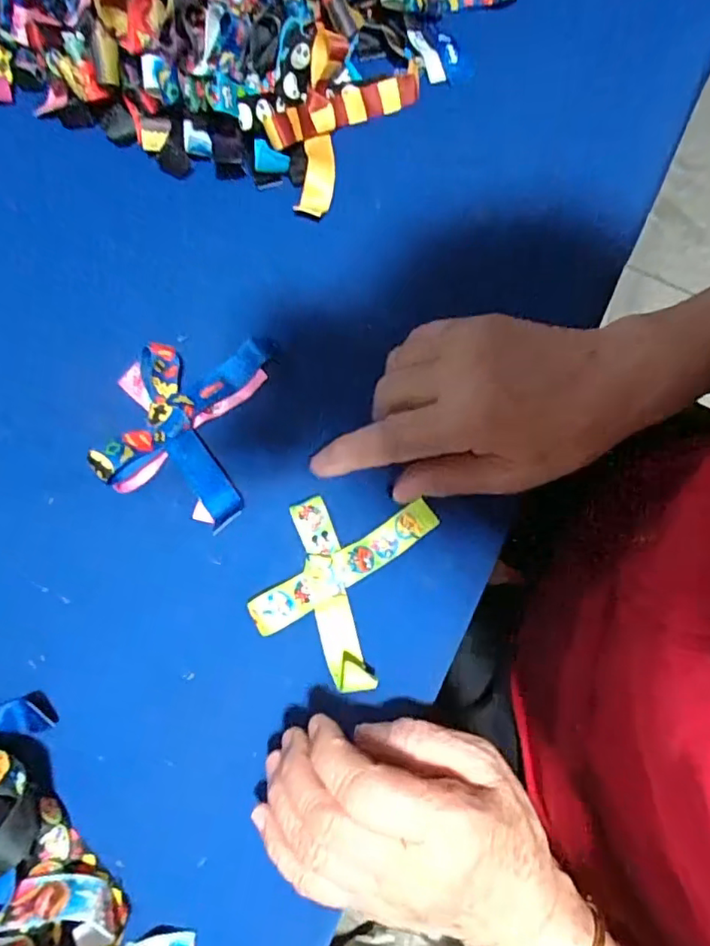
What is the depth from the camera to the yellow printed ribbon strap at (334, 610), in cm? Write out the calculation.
Edge pixels: (417, 501), (343, 692)
Real size across the line of sight ≈ 11.8 cm
Size in the image = sqrt((417 - 343)^2 + (692 - 501)^2) = 205 px
Focal length ≈ 580 px
Depth = focal length * real size / size in the image = 580 * 11.8 / 205 = 33.4 cm
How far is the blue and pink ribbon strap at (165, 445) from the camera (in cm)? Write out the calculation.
Edge pixels: (222, 362), (221, 527)
Real size across the line of sight ≈ 10.0 cm
Size in the image = sqrt((222 - 221)^2 + (527 - 362)^2) = 165 px
Depth = focal length * real size / size in the image = 580 * 10.0 / 165 = 35.2 cm
